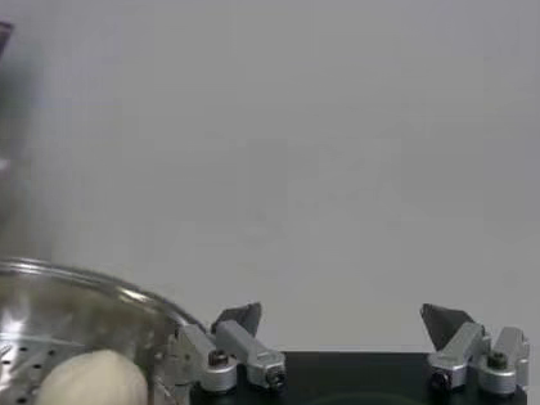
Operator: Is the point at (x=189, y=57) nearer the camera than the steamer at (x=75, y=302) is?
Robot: no
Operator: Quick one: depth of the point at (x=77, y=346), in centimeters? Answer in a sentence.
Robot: Along the camera's viewing axis, the point at (x=77, y=346) is 41.4 centimeters out.
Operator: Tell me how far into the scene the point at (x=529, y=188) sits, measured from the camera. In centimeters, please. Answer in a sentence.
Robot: Measured from the camera, the point at (x=529, y=188) is 35.8 centimeters away.
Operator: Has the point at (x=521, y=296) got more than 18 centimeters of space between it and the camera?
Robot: yes
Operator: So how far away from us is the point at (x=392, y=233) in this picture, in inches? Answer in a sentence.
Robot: The point at (x=392, y=233) sits 17.5 inches from the camera.
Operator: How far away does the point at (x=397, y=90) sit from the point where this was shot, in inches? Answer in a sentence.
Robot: In camera coordinates, the point at (x=397, y=90) has a depth of 18.1 inches.
